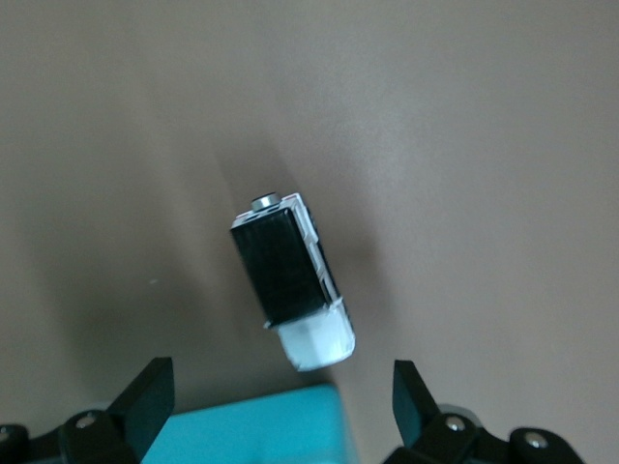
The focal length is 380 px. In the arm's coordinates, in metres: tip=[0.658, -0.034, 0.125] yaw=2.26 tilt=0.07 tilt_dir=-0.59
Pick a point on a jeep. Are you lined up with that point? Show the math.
Jeep: at (291, 280)
Where the gripper would land: (300, 314)
Error right in the picture ≈ -0.005 m
Error up in the picture ≈ 0.022 m
Picture right, in the arm's axes = (cos(yaw), sin(yaw)) = (cos(2.26), sin(2.26)) = (-0.636, 0.772)
Picture up, in the arm's axes = (-sin(yaw), cos(yaw)) = (-0.772, -0.636)
Move = error right × picture right + error up × picture up = -0.005 × (-0.636, 0.772) + 0.022 × (-0.772, -0.636) = (-0.014, -0.018) m
New position = tip + move = (0.658, -0.034) + (-0.014, -0.018) = (0.644, -0.052) m
Length of the move = √((-0.014)² + (-0.018)²) = 0.023 m
Lined up (within 0.02 m)? 0.023 ≥ 0.02, so no
